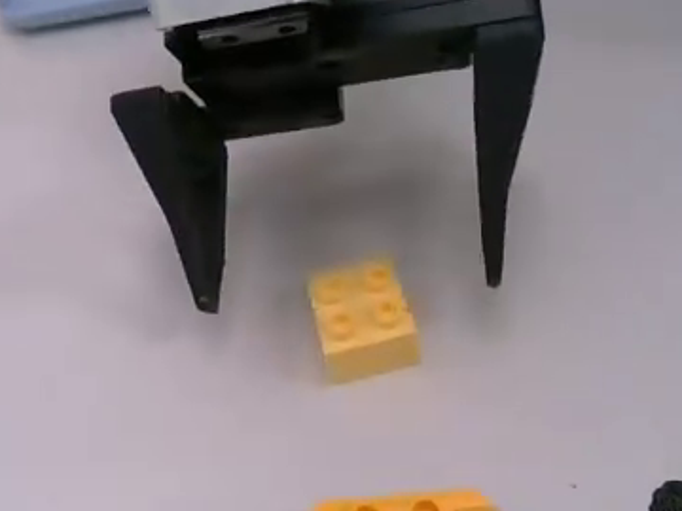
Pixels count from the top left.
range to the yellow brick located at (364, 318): 25.1 cm
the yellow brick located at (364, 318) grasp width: 3.1 cm
